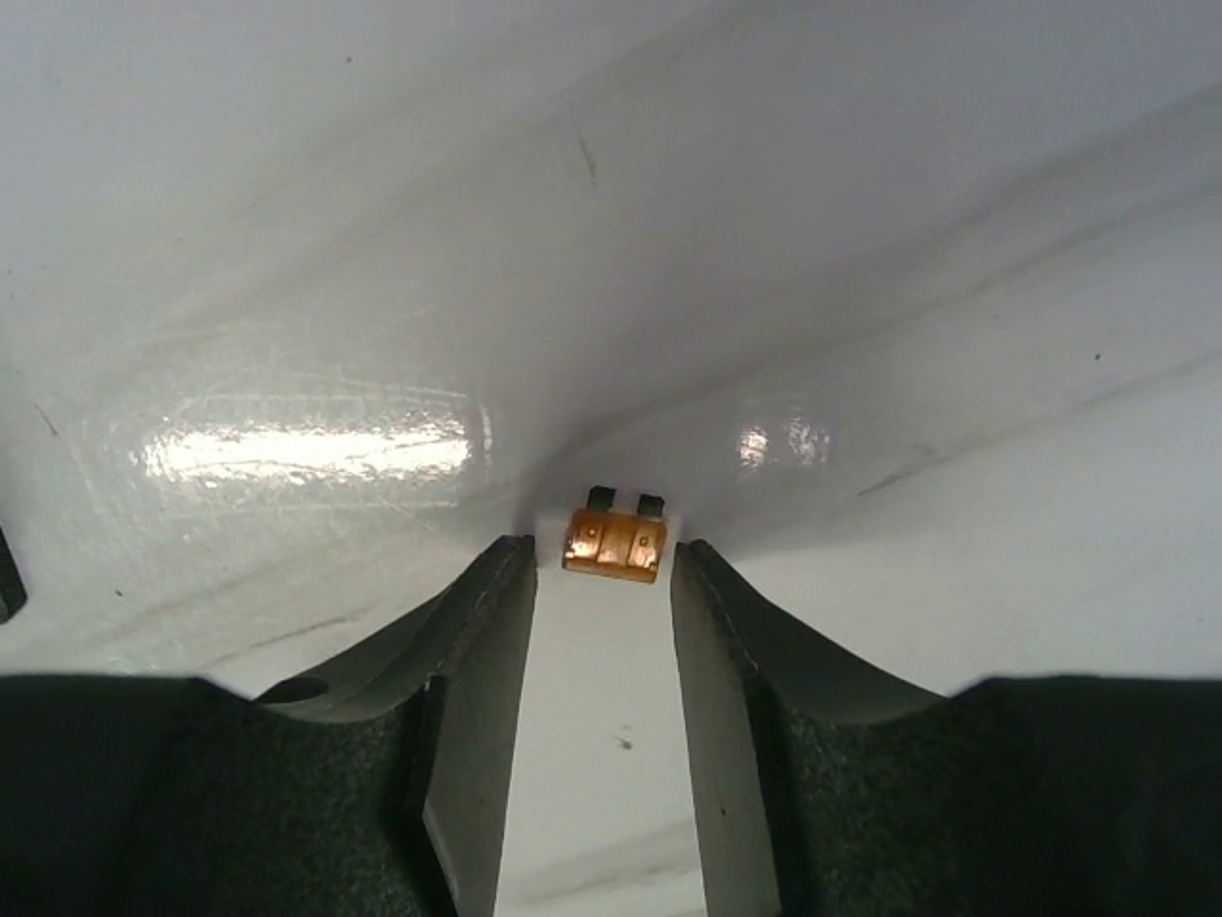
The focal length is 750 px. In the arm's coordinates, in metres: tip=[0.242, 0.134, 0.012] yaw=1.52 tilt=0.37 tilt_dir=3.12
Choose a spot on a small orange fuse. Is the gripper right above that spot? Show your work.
Small orange fuse: at (608, 543)
Spot straight below the gripper: (587, 554)
Gap right in the picture ≈ 0.005 m
Gap up in the picture ≈ 0.004 m
Picture right, in the arm's axes = (cos(yaw), sin(yaw)) = (cos(1.52), sin(1.52)) = (0.051, 0.999)
Picture up, in the arm's axes = (-sin(yaw), cos(yaw)) = (-0.999, 0.051)
Move = gap right · picture right + gap up · picture up = 0.005 · (0.051, 0.999) + 0.004 · (-0.999, 0.051) = (-0.004, 0.005) m
Target = tip + move = (0.242, 0.134) + (-0.004, 0.005) = (0.238, 0.139) m
Distance to move = √((-0.004)² + 0.005²) = 0.006 m
Lined up (within 0.02 m)? 0.006 < 0.02, so yes
